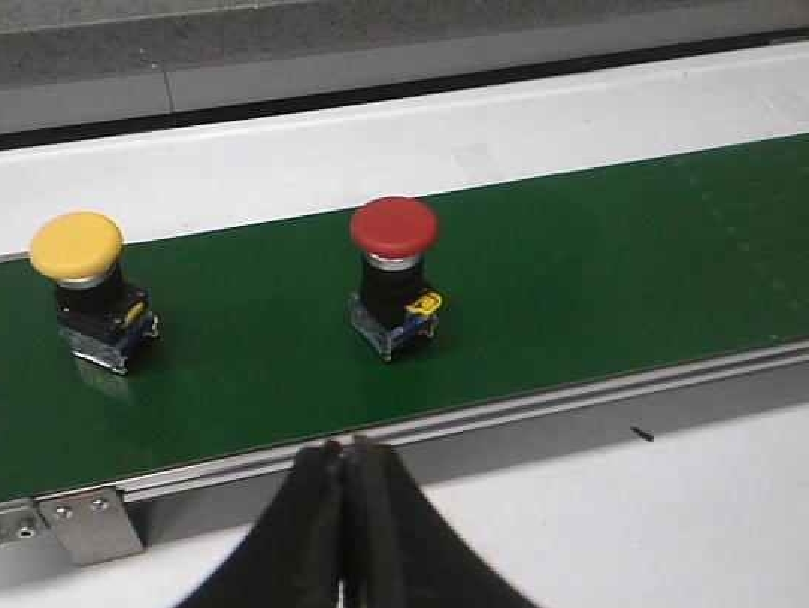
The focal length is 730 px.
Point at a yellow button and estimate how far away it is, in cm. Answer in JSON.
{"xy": [79, 242], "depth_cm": 31.6}
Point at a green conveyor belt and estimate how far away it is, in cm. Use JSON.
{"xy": [590, 275], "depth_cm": 40.0}
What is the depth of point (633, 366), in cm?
36.1
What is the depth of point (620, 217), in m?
0.43
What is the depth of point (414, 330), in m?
0.36
